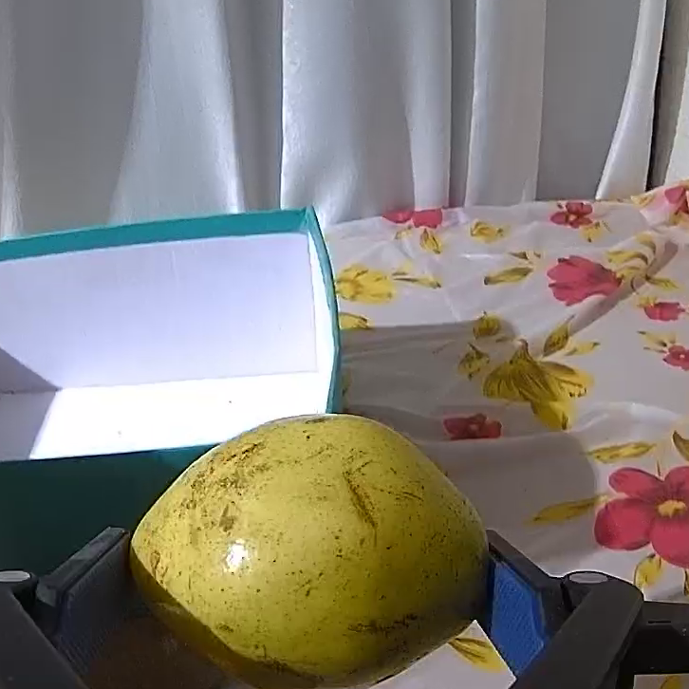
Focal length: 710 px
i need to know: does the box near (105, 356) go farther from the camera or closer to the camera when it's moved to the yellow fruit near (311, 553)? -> closer
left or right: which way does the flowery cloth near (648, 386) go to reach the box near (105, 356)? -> left
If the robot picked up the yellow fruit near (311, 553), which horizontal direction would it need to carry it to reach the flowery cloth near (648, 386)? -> right
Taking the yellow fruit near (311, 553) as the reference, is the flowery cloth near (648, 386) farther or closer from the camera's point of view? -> farther
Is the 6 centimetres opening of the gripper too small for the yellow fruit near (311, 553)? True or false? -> false
